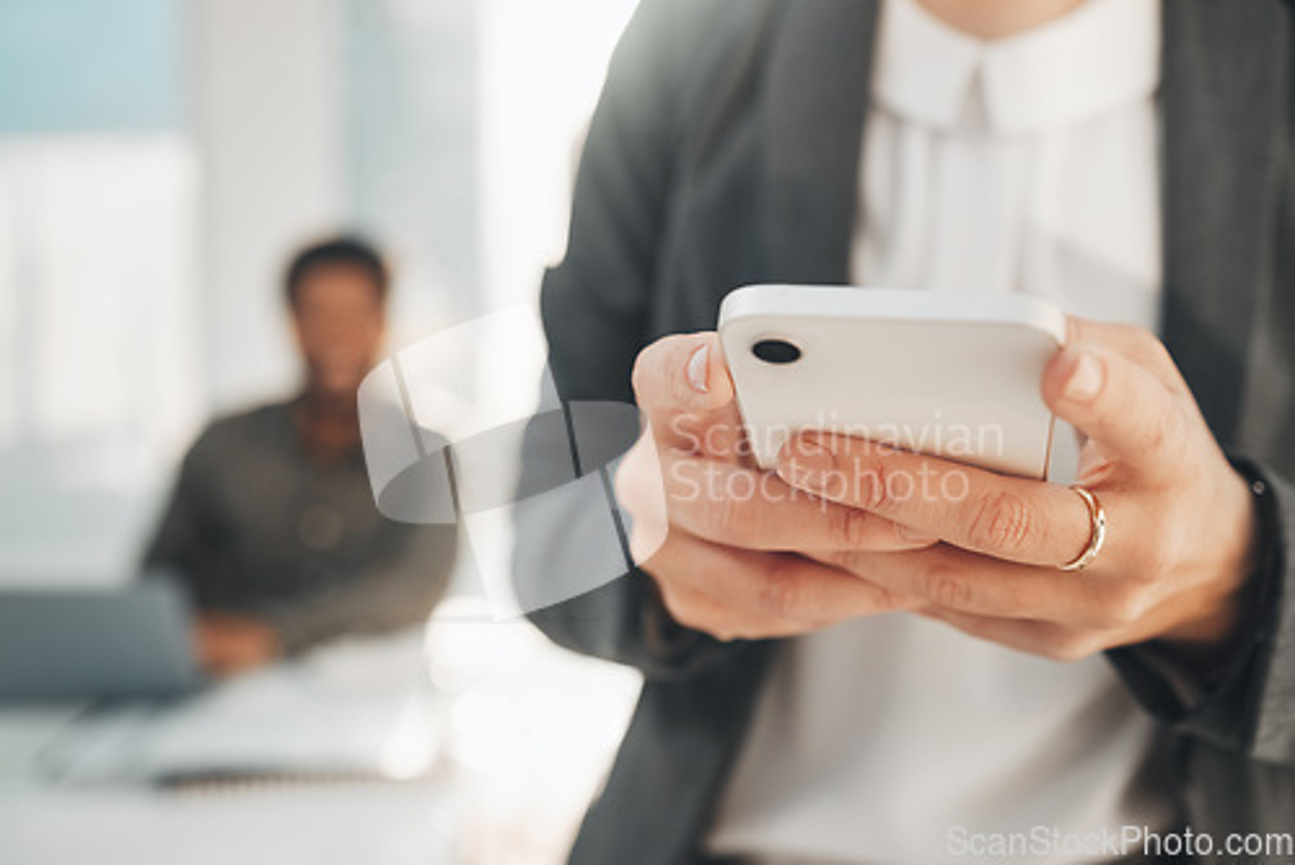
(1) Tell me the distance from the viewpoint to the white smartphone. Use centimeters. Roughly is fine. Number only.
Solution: 40
